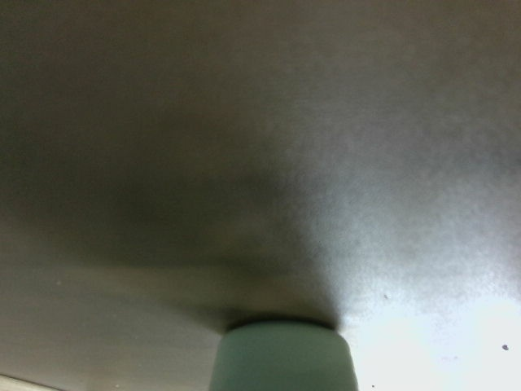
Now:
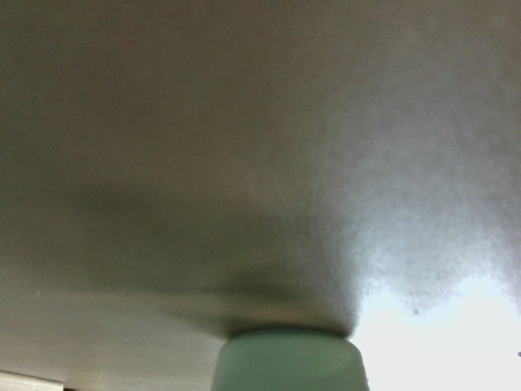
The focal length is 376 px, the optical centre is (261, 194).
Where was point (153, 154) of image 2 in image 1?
[141, 147]
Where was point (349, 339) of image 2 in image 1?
[339, 331]
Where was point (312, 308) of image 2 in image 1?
[295, 294]
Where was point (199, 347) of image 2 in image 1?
[204, 345]
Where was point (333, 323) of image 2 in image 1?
[319, 313]
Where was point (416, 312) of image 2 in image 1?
[389, 297]
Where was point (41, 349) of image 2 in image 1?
[62, 351]
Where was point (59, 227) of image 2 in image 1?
[75, 214]
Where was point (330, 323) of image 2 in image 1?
[316, 313]
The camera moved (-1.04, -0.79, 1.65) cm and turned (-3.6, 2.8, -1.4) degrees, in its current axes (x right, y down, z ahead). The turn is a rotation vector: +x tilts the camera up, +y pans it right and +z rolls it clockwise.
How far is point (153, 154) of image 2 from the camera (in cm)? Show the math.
In image 1: (141, 147)
Lens distortion: small
Corrected for the turn = (141, 147) rotated by (3.6, -2.8, 1.4) degrees = (121, 119)
Parallax in y = 119 - 154 = -35 px
Pixels from centre = 119 - 194 = -75 px
Depth = (focal length × move down - pixels from centre × move ahead) / parallax = (376 × (-0.79) - (-75) × 1.65) / (-35) = (-297.04 - (-123.75)) / (-35) = -173.29 / (-35) = 5.0 cm
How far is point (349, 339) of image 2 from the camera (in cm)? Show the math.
In image 1: (339, 331)
Lens distortion: small
Corrected for the turn = (339, 331) rotated by (3.6, -2.8, 1.4) degrees = (316, 305)
Parallax in y = 305 - 339 = -34 px
Pixels from centre = 305 - 194 = 111 px
Depth = (focal length × move down - pixels from centre × move ahead) / parallax = (376 × (-0.79) - 111 × 1.65) / (-34) = (-297.04 - 183.15) / (-34) = -480.19 / (-34) = 14.1 cm
